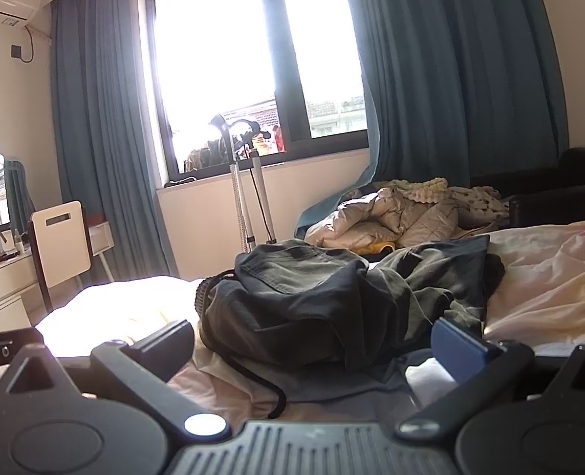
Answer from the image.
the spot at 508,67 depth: 153.6 cm
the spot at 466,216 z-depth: 133.1 cm
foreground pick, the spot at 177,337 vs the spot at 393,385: The spot at 177,337
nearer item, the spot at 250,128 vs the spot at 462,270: The spot at 462,270
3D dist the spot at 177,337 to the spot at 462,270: 58.4 cm
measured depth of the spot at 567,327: 40.3 cm
